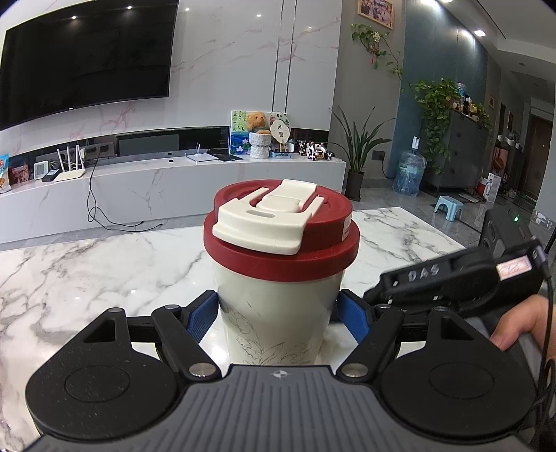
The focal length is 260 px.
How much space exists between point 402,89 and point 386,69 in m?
0.274

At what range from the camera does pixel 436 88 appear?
197.9 cm

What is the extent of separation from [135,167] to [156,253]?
116.1cm

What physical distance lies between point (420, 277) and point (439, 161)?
2.816 m

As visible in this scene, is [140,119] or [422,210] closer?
[140,119]

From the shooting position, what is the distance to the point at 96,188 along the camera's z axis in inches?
45.64

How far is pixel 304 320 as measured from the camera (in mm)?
116

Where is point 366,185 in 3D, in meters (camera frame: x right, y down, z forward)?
(0.831, -0.449, 2.361)

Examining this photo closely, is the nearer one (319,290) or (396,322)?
(396,322)

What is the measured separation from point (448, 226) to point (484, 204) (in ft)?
5.786

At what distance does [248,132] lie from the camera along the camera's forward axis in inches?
64.32

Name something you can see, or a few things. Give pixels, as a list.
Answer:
- dark television (87, 58)

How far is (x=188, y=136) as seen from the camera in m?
1.531

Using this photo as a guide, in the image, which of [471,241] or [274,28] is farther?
[471,241]

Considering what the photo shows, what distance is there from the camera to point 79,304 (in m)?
0.277

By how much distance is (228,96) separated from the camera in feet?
4.931

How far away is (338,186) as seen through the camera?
6.135 feet

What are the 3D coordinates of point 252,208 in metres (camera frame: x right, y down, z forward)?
(-0.012, -0.010, 0.110)
